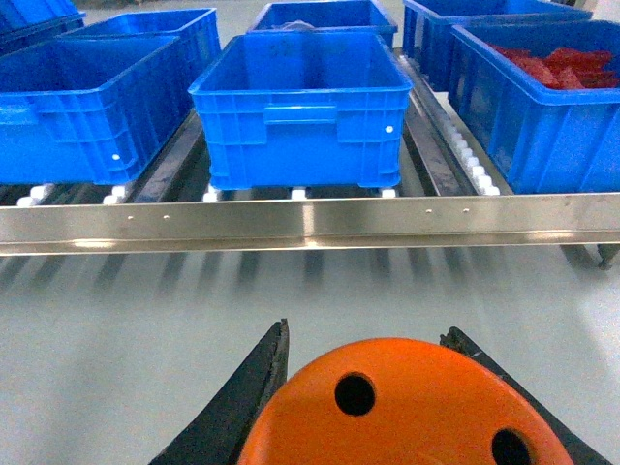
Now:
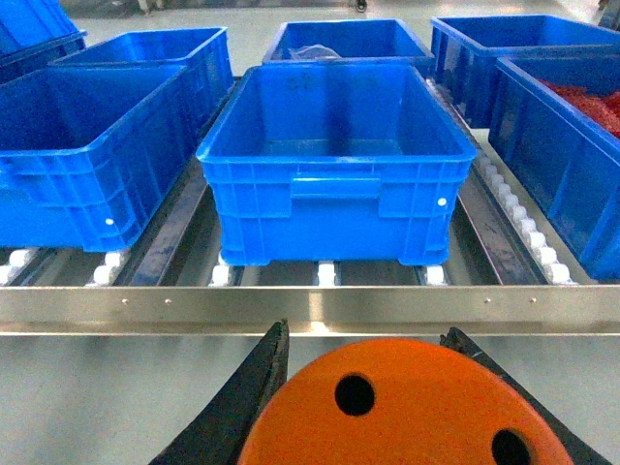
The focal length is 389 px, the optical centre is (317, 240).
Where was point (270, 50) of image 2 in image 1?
[254, 24]
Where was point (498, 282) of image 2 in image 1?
[437, 195]
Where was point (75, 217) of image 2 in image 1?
[87, 152]
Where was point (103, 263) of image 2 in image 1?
[110, 193]
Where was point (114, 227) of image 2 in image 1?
[120, 162]
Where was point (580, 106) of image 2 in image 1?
[522, 64]
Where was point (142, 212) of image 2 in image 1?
[143, 154]
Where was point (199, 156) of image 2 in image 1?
[190, 91]
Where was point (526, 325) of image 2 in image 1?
[464, 235]
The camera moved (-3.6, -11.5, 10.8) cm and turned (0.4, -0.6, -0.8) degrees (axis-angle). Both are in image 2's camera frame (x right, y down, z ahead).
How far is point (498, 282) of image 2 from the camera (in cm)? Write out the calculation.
In image 1: (437, 195)
Lens distortion: small
Without the rotation = (437, 195) rotated by (-0.4, 0.6, 0.8) degrees = (442, 199)
Disparity in y = 199 - 282 = -83 px
Pixels from centre = 199 - 240 = -41 px
Depth = (focal length × move down - pixels from centre × move ahead) / disparity = (389 × (-11.5) - (-41) × 10.8) / (-83) = (-4473.5 - (-442.8)) / (-83) = -4030.7 / (-83) = 48.6 cm
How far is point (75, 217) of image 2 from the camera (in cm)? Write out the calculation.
In image 1: (87, 152)
Lens distortion: small
Without the rotation = (87, 152) rotated by (-0.4, 0.6, 0.8) degrees = (94, 152)
Disparity in y = 152 - 217 = -65 px
Pixels from centre = 152 - 240 = -88 px
Depth = (focal length × move down - pixels from centre × move ahead) / disparity = (389 × (-11.5) - (-88) × 10.8) / (-65) = (-4473.5 - (-950.4)) / (-65) = -3523.1 / (-65) = 54.2 cm
